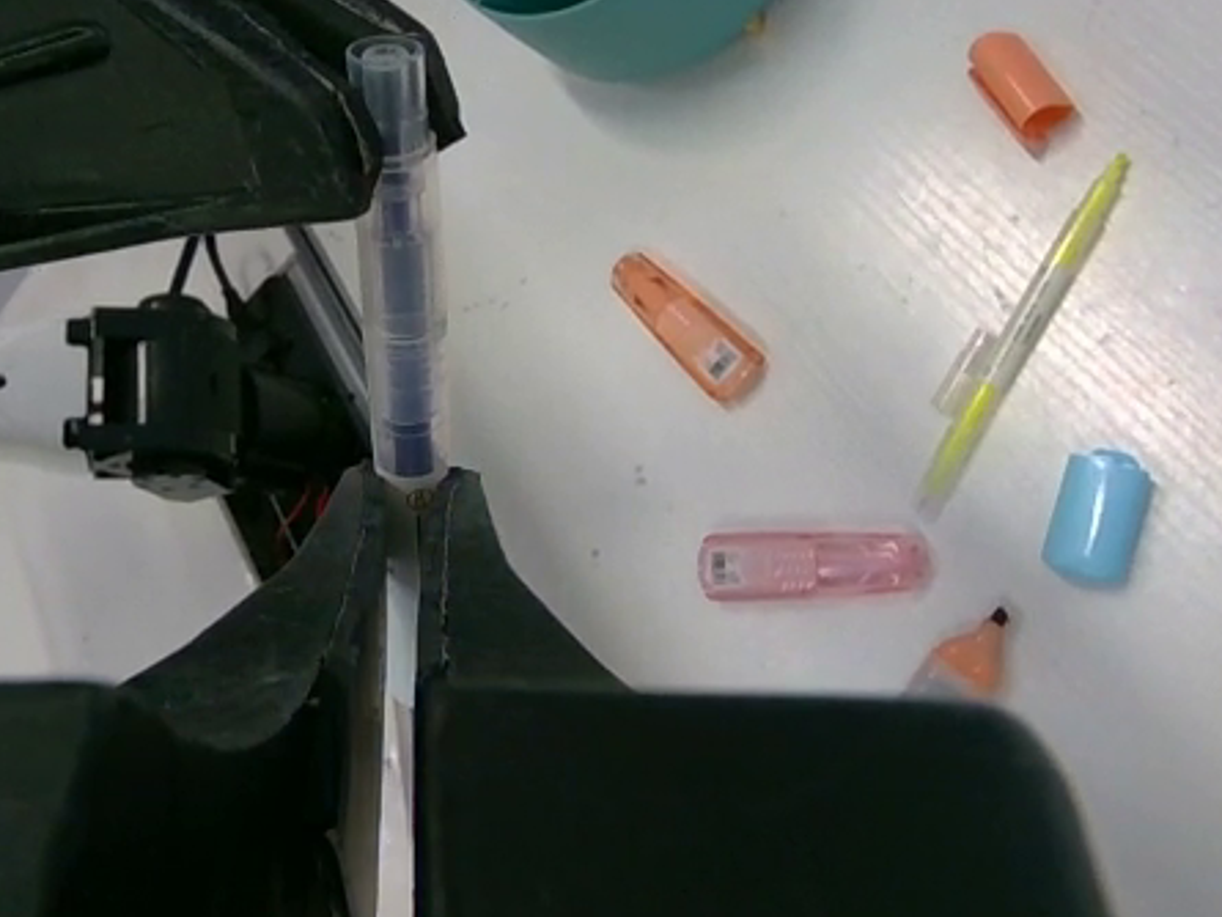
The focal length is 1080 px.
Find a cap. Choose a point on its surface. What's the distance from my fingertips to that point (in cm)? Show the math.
Where the fingertips would meet: pixel (414, 493), depth ≈ 14.9 cm
Cap: pixel (1108, 487), depth ≈ 35.0 cm
Forward = object depth - fingertip depth = 35.0 - 14.9 = 20.1 cm
Right of the fingertips ≈ 21.9 cm
Down from the fingertips ≈ 2.4 cm
Straight-line distance = √(forward² + right² + down²) = √(20.1² + 21.9² + 2.4²) = 29.8 cm
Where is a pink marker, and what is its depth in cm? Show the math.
Position in the image: (742, 566)
Edges: (698, 566), (929, 566)
Size in pixels = 929 - 698 = 231 px
Real size ≈ 8.6 cm
Depth = focal length × real size / size in pixels = 1080 × 8.6 / 231 = 40.2 cm
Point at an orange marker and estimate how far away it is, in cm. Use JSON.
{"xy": [704, 341], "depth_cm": 45.2}
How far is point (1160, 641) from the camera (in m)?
0.344
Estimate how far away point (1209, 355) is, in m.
0.351
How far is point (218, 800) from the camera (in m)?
0.045
